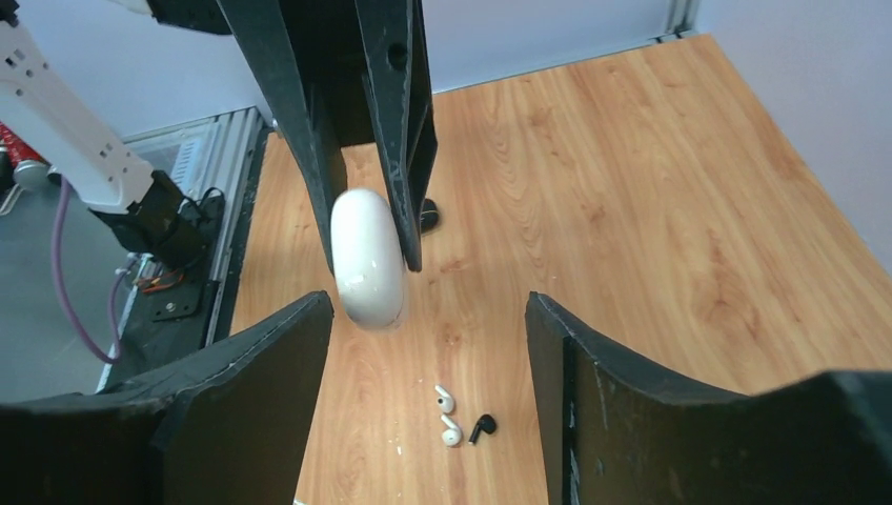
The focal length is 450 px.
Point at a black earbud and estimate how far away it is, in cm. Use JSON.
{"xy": [482, 426], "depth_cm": 42.7}
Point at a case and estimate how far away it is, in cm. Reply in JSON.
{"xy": [366, 258], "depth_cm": 15.1}
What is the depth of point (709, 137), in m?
0.564
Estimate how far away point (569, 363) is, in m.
0.091
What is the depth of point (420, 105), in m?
0.190
